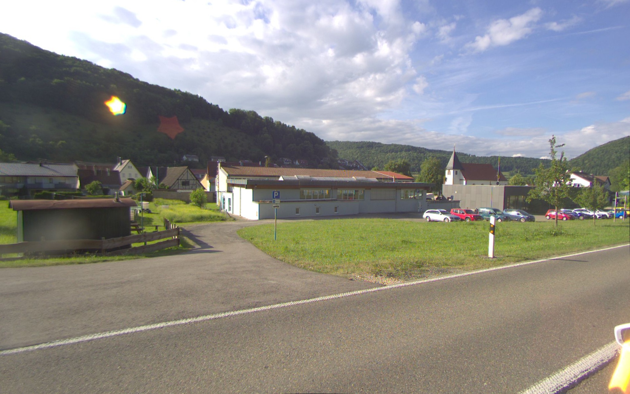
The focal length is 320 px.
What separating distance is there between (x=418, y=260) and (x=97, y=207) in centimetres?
1177

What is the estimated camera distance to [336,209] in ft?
153

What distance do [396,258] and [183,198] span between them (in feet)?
240

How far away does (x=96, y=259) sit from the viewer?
9429 millimetres

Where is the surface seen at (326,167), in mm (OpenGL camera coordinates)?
(2258, 7306, -76193)

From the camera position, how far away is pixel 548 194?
2681 centimetres

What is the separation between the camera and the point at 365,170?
77992 mm

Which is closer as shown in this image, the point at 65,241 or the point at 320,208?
the point at 65,241

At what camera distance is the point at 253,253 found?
11.1 metres

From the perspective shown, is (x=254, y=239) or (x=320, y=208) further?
(x=320, y=208)

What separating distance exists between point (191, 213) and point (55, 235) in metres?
26.3

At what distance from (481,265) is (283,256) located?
233 inches

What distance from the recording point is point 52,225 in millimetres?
11343

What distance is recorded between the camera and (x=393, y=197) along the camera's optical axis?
53216 millimetres

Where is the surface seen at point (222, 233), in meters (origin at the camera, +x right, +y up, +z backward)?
(-6.39, -2.21, -21.77)

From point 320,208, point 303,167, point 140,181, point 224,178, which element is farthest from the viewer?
point 140,181

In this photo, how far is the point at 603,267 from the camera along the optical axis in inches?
284

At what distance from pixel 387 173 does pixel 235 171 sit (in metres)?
35.5

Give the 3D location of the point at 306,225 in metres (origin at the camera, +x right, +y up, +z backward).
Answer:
(-0.91, -2.06, -26.95)

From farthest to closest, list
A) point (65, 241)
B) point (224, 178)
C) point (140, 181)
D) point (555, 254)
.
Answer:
1. point (140, 181)
2. point (224, 178)
3. point (65, 241)
4. point (555, 254)

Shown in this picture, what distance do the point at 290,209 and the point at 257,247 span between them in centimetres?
2907

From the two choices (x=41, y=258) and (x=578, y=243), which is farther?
(x=578, y=243)

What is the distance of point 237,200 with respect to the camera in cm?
5029
